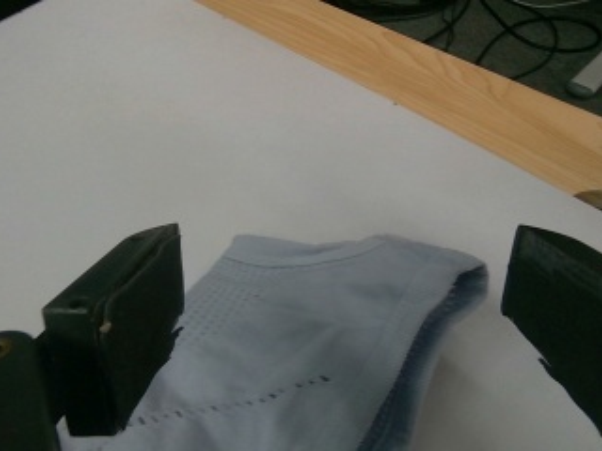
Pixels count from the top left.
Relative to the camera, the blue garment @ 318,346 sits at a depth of 7.3 inches.
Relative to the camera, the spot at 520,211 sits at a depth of 9.3 inches.
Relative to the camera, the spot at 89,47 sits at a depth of 15.0 inches.
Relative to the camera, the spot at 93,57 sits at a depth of 14.6 inches.
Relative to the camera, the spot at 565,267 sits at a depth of 3.0 inches.
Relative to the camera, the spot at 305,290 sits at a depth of 8.0 inches.
